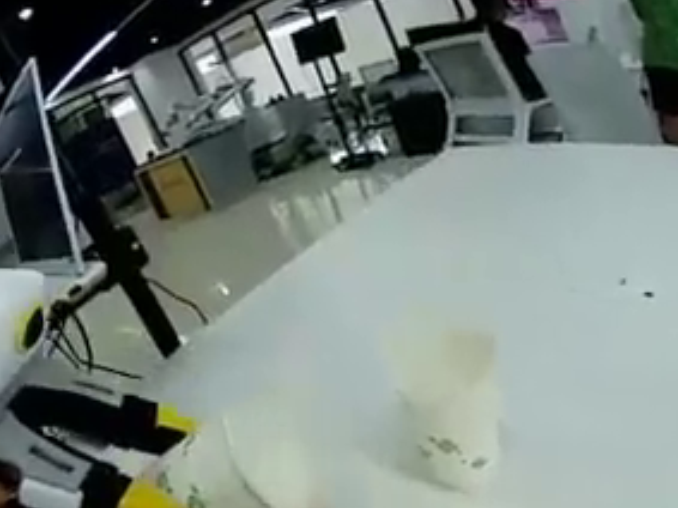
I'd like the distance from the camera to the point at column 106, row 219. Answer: 63.3 cm
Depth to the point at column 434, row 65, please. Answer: 211.9 cm
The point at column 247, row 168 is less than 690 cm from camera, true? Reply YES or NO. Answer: YES
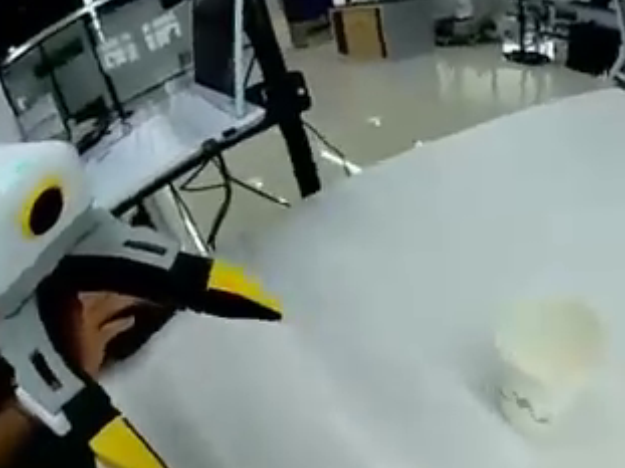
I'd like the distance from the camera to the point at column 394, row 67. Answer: 403.5 cm
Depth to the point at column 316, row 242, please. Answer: 50.6 cm
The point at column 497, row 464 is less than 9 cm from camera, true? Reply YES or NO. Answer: NO
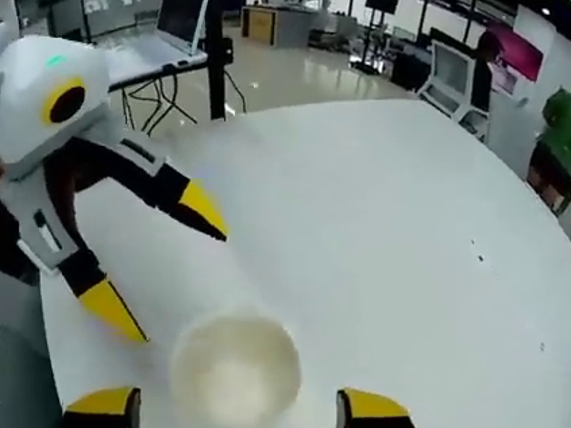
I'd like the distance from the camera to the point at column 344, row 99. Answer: 271.7 cm
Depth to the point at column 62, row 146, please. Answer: 13.1 cm
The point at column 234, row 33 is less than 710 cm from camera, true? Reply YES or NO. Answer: YES
